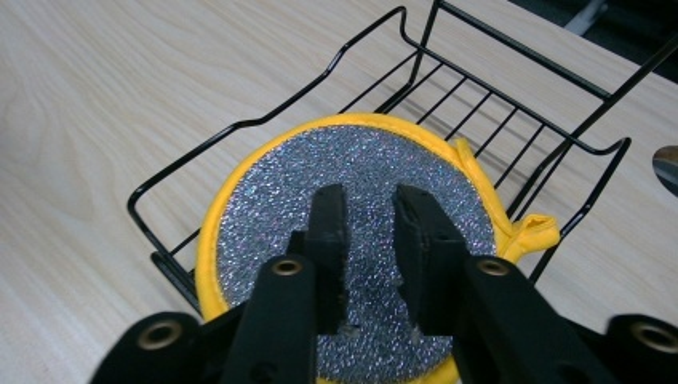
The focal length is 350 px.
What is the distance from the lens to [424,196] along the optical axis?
99 millimetres

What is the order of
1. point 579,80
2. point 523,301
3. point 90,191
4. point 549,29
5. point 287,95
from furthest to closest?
point 549,29, point 287,95, point 90,191, point 579,80, point 523,301

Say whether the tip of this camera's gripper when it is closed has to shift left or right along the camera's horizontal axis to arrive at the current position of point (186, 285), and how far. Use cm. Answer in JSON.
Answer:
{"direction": "left", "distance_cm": 7.0}

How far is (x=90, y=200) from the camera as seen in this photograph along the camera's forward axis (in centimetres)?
19.9

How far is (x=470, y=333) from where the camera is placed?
0.070 metres

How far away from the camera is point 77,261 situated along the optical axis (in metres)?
0.182

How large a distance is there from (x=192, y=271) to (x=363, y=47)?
20.3 cm

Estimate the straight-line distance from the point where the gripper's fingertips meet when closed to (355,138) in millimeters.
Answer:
39

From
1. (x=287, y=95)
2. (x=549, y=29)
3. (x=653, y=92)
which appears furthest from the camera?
(x=549, y=29)

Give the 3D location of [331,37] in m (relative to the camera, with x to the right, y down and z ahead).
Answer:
(-0.005, -0.122, 0.276)

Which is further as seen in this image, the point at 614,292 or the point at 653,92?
the point at 653,92

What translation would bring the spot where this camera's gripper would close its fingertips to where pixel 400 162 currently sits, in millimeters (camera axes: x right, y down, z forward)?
(15, -18, 21)

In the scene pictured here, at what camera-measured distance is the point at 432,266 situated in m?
0.075

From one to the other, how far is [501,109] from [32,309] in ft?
0.987

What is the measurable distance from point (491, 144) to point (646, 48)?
1.574 meters

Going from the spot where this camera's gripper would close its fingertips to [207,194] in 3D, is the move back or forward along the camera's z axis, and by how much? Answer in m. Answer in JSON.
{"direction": "forward", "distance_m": 0.091}

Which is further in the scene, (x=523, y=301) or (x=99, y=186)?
(x=99, y=186)

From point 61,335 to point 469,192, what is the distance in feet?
0.642

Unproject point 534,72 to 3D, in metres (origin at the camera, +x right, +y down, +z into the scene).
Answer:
(0.153, -0.092, 0.269)

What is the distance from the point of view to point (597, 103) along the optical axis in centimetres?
25.7

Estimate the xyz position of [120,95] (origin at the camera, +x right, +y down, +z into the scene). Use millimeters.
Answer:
(-150, -67, 239)

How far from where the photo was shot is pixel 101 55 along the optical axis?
0.845 ft

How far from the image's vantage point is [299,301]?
6.1cm

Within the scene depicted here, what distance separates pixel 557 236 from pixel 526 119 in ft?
0.422

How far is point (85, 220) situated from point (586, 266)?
0.282 m

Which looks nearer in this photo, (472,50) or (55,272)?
(55,272)

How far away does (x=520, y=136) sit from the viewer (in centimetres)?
23.6
